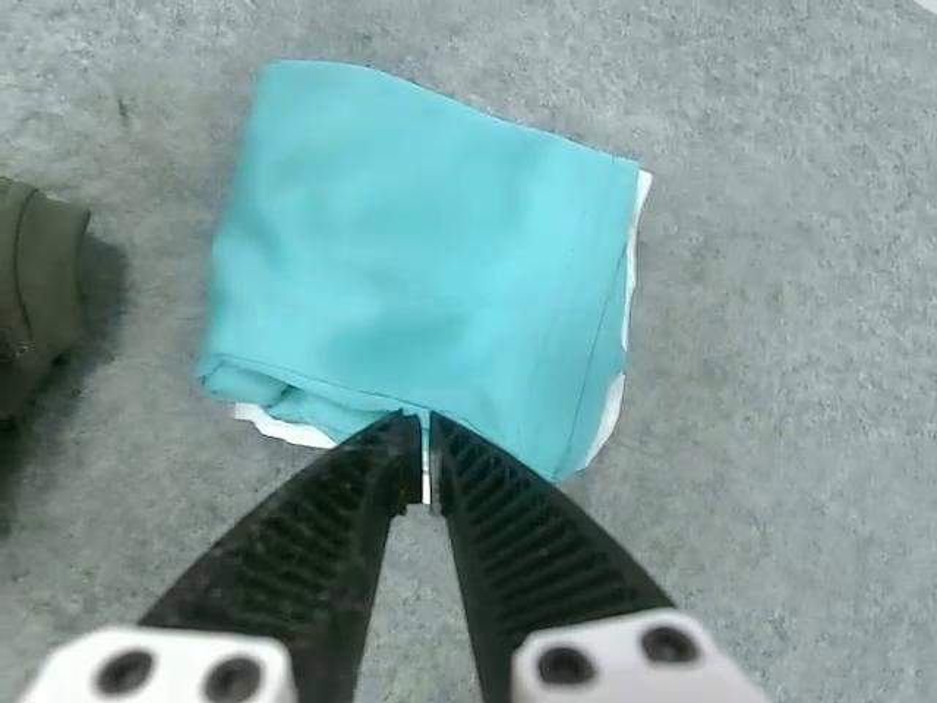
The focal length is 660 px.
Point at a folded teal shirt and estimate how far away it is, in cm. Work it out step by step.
Location: (410, 248)
Endpoints: (216, 229), (628, 305)
Size in pixels = √((628 − 216)² + (305 − 229)²) = 419 px
Physical size ≈ 16.9 cm
Depth = focal length × physical size / size in pixels = 660 × 16.9 / 419 = 26.6 cm
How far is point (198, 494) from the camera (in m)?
0.264
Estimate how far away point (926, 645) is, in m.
0.375
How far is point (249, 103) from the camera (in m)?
0.279
